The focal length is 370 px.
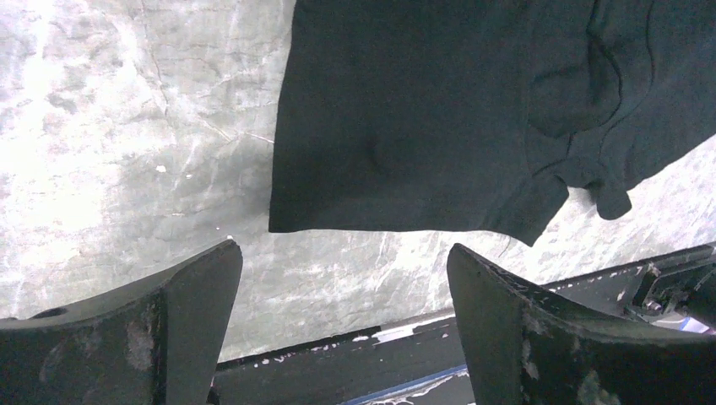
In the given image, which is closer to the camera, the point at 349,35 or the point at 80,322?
the point at 80,322

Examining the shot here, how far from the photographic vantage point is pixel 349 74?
0.545 ft

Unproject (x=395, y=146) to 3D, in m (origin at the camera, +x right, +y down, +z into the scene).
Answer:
(0.020, -0.031, 0.191)

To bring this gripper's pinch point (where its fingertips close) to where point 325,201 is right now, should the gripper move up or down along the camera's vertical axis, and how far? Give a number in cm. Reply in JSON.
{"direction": "up", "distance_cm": 1.9}

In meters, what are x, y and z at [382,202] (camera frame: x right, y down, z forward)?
(0.014, -0.001, 0.203)

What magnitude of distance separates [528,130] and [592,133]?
0.183 ft

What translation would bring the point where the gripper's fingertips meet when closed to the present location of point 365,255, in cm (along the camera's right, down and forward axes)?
(1.1, 1.2, 6.6)

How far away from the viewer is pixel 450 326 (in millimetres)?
276

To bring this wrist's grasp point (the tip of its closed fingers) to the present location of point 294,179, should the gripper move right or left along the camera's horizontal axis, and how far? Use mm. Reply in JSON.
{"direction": "left", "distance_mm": 24}

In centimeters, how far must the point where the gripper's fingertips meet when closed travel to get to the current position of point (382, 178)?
6.0

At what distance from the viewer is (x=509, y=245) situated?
264 mm

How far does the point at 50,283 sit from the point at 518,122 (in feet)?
0.82

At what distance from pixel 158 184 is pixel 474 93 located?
0.16 meters

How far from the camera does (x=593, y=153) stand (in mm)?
253

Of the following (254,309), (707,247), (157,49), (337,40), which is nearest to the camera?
(157,49)

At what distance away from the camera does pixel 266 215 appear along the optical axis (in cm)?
18.1

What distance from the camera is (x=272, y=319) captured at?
20.9 cm

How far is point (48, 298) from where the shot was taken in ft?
0.51

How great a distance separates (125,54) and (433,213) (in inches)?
6.66

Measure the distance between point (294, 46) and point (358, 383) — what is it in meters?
0.23

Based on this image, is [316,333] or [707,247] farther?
[707,247]

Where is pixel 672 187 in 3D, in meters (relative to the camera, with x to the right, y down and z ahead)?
(0.281, -0.015, 0.321)

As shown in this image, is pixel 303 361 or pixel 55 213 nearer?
pixel 55 213

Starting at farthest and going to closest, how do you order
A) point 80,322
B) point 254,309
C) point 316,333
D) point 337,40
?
1. point 316,333
2. point 254,309
3. point 337,40
4. point 80,322

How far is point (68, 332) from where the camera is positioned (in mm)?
61

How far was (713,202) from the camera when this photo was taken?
0.36 m

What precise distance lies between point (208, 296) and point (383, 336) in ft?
0.53
